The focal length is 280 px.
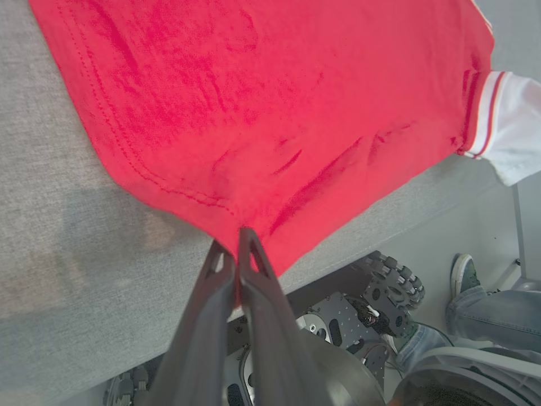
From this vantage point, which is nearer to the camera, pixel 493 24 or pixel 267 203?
pixel 267 203

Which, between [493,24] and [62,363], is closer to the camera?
[62,363]

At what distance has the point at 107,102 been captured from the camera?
0.13 m

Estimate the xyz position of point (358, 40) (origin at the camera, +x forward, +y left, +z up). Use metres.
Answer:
(0.215, -0.066, 0.124)

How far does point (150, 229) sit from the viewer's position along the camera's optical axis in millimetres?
150

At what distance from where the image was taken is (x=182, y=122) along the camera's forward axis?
14.9cm

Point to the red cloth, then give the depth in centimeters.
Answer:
(243,112), 16.8 centimeters

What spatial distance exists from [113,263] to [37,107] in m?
0.09

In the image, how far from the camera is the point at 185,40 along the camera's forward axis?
0.15m

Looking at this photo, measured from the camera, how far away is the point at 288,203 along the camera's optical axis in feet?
0.60

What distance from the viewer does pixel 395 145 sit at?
0.24m

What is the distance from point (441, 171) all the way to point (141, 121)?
300 mm

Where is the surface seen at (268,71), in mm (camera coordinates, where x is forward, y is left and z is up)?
(175, 1, 83)

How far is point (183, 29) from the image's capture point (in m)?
0.15

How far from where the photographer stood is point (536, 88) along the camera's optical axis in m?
0.27

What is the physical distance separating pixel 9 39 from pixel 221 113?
10.5cm

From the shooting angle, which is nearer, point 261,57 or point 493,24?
point 261,57

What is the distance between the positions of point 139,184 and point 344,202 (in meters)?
0.14
